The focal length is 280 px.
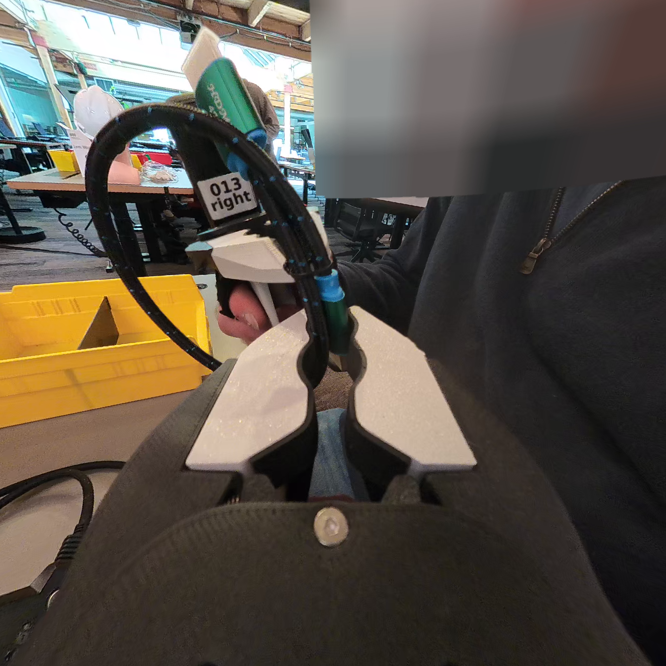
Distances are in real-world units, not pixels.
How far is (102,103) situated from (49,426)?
1564mm

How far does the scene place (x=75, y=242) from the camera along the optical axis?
9.482 feet

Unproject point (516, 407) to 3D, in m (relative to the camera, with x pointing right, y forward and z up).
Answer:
(0.146, 0.222, -0.059)

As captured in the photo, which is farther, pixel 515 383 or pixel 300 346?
pixel 515 383

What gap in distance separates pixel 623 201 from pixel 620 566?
0.779 ft

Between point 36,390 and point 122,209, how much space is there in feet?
5.256

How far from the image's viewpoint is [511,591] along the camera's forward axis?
0.042 meters

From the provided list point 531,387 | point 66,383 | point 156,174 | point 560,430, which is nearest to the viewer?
point 560,430

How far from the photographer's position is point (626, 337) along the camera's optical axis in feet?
0.592

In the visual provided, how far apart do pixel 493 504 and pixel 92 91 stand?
1897 millimetres

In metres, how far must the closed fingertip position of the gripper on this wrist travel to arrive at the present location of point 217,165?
0.157

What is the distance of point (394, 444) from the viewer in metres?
0.066

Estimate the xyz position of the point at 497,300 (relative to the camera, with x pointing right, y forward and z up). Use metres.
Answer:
(0.151, 0.257, 0.030)

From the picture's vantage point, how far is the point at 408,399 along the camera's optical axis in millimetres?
79

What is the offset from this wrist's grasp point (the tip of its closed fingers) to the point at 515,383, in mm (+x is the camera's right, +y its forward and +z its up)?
(150, 86, -52)

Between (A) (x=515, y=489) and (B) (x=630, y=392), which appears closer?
(A) (x=515, y=489)

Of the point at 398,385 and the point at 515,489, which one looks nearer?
the point at 515,489

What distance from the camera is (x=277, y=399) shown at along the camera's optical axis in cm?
7.9

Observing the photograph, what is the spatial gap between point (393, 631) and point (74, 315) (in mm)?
623

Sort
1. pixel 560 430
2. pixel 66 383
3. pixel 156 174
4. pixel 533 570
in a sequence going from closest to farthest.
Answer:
pixel 533 570 → pixel 560 430 → pixel 66 383 → pixel 156 174

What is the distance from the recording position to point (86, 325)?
48.2 centimetres

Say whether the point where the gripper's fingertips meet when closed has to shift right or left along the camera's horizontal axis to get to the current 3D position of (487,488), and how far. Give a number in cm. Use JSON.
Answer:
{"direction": "right", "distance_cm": 3.2}

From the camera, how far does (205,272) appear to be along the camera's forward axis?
250.2 centimetres

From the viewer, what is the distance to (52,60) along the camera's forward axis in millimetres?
4777

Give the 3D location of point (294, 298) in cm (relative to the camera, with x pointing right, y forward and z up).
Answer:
(-2.8, 20.6, 2.5)

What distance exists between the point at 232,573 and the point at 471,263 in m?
0.315

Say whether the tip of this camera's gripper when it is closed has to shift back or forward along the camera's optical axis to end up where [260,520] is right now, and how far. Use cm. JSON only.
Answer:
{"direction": "back", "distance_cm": 9.3}
